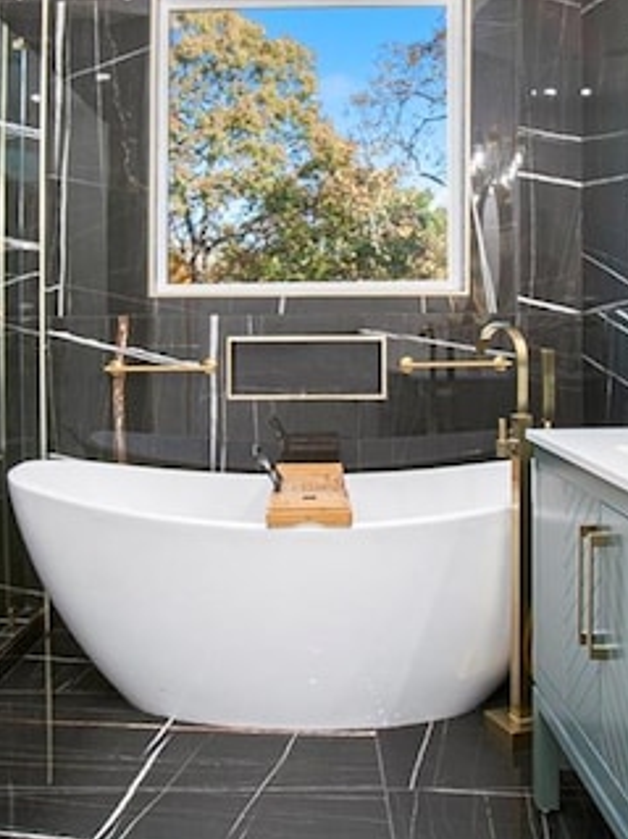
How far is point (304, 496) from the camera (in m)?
2.54
